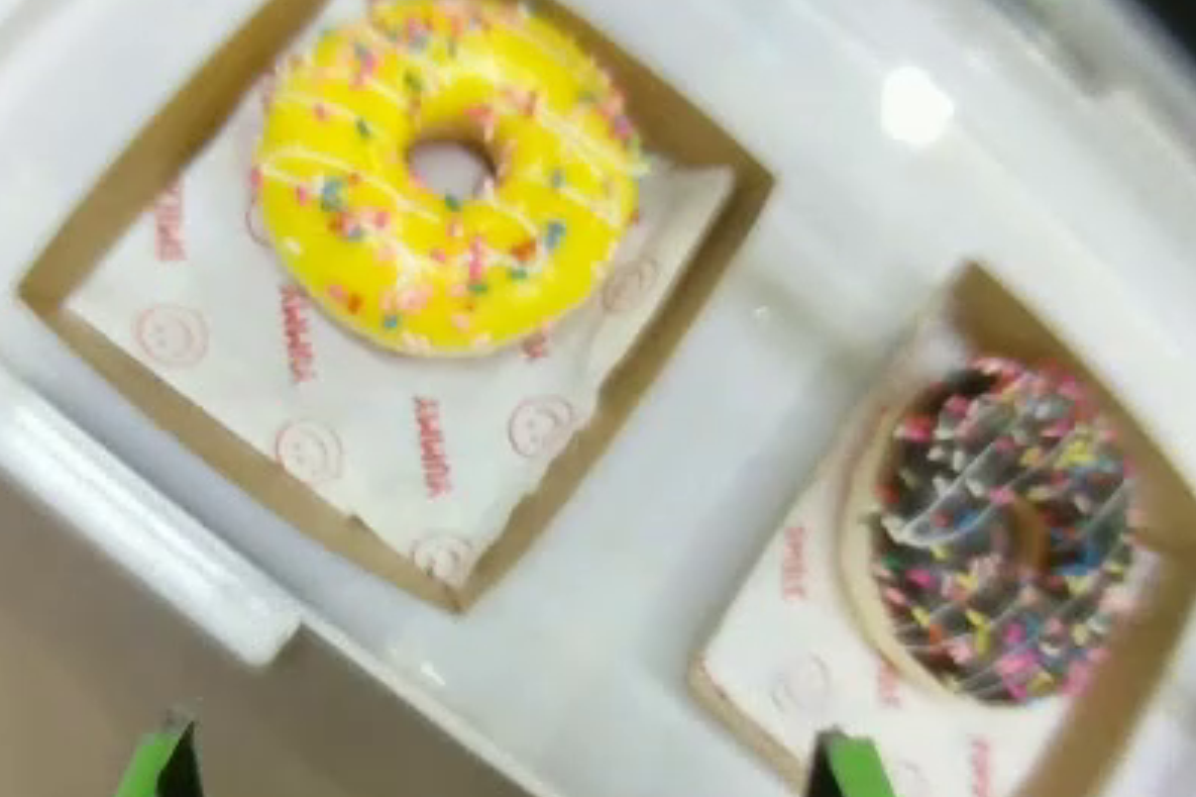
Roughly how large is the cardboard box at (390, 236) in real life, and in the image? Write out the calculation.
Actual size ≈ 13.6 cm
Opposite edges: (188, 82), (626, 416)
Size in pixels = √((626 - 188)² + (416 - 82)²) = 551 px
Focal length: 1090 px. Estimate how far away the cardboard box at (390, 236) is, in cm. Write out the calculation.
Distance = focal length · actual size / size in pixels = 1090 · 13.6 / 551 = 26.9 cm
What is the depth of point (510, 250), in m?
0.250
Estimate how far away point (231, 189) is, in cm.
27.2
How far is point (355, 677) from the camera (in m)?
0.276
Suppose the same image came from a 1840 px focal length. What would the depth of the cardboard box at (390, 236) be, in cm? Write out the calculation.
Distance = focal length · actual size / size in pixels = 1840 · 13.6 / 551 = 45.4 cm
